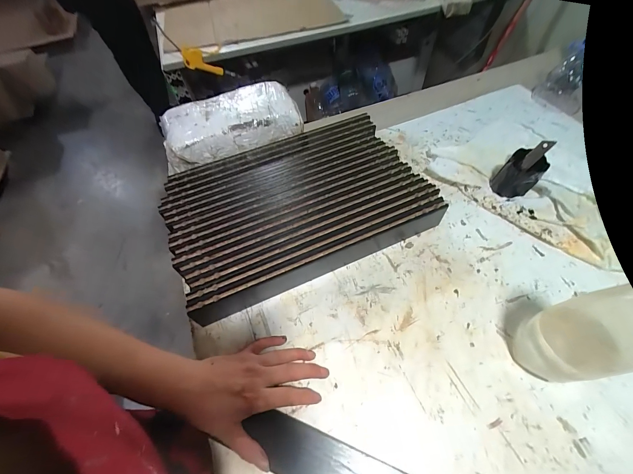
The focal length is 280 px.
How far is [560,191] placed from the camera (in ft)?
1.474

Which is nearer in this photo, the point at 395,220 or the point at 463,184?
the point at 395,220

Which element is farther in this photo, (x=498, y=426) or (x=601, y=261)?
(x=601, y=261)

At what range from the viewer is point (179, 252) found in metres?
0.398

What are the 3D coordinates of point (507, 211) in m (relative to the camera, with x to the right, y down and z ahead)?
(0.311, -0.042, 0.452)

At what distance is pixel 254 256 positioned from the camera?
38.5cm

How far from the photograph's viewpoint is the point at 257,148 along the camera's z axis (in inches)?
20.43

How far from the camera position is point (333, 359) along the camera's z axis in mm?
352

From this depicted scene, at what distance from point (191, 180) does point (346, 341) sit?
36.1cm

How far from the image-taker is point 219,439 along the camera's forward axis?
28.1 cm

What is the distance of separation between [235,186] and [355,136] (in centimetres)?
23.3

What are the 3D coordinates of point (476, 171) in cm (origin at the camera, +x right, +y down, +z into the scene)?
(29.0, -11.9, 50.4)

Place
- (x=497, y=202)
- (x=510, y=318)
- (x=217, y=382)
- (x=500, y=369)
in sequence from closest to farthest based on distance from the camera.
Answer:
(x=217, y=382) < (x=500, y=369) < (x=510, y=318) < (x=497, y=202)

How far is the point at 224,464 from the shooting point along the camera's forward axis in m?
0.297

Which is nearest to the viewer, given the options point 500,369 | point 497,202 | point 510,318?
point 500,369

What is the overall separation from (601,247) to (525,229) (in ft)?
0.312

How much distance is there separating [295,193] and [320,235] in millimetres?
93

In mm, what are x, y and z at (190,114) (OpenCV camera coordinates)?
(-230, -225, 508)

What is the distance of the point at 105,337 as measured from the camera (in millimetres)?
295

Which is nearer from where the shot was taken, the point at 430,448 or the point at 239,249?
the point at 430,448

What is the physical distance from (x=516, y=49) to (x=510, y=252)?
3.905 feet

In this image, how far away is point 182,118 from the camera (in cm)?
50.5

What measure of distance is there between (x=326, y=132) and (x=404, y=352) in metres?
0.390
